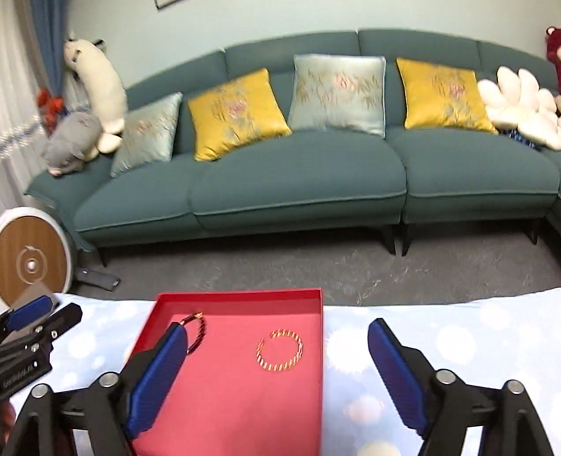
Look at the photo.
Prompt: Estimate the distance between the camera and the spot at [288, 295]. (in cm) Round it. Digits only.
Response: 33

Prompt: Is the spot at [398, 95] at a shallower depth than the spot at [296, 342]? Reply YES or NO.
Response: NO

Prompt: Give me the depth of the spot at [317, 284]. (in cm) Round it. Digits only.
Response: 93

